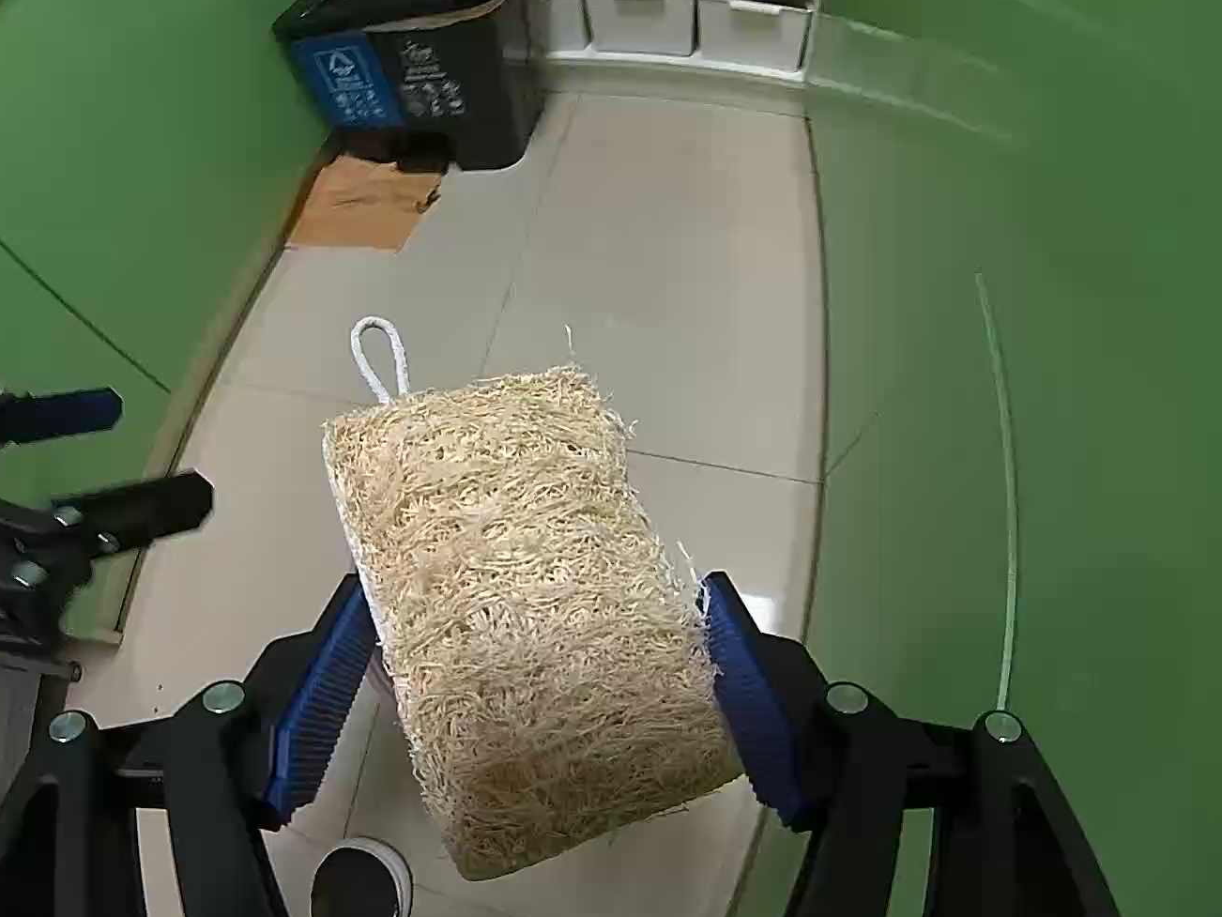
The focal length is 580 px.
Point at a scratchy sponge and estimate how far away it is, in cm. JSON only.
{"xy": [549, 668], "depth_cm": 9.0}
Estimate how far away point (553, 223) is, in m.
0.887
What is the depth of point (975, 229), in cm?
26.6
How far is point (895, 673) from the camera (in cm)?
30.4
